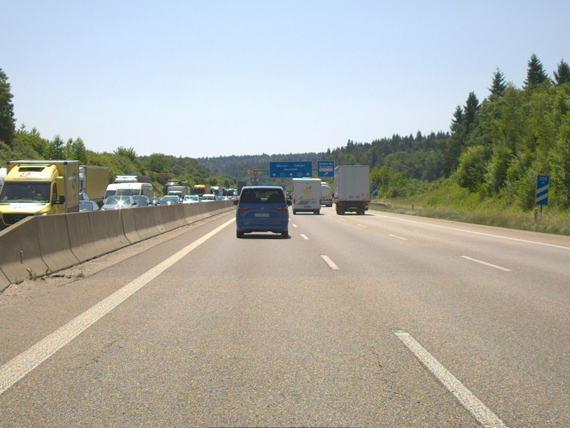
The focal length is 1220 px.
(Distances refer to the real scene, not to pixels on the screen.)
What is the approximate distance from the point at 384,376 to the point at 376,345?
2079 millimetres

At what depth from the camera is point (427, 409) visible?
857 cm

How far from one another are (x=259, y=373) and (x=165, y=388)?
1.05 meters

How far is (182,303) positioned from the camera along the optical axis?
16.8m

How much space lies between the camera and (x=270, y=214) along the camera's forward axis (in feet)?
138

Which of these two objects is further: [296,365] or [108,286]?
[108,286]

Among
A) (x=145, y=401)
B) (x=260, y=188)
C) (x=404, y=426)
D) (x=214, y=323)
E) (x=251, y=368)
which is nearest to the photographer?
(x=404, y=426)

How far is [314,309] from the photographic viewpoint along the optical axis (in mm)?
16067

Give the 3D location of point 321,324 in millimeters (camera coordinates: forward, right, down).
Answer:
(14242, 422, 1272)

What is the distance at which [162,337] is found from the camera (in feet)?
42.1

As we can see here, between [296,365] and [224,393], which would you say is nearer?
[224,393]

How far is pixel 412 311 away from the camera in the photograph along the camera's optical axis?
15647 mm

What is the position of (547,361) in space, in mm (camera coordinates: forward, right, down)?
(11158, 2391, 1338)

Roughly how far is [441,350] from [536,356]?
93 cm

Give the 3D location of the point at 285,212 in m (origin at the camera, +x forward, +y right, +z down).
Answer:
(41.99, 0.01, -0.05)

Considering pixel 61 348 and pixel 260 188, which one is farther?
pixel 260 188

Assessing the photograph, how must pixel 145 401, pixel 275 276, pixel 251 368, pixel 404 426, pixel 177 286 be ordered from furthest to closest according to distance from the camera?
pixel 275 276
pixel 177 286
pixel 251 368
pixel 145 401
pixel 404 426

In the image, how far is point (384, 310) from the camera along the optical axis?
15849mm

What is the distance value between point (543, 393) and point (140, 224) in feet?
99.9

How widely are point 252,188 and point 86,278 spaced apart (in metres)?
20.6

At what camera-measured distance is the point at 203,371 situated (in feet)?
33.7

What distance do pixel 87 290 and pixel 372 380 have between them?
385 inches

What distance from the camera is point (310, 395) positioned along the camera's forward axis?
9215 millimetres
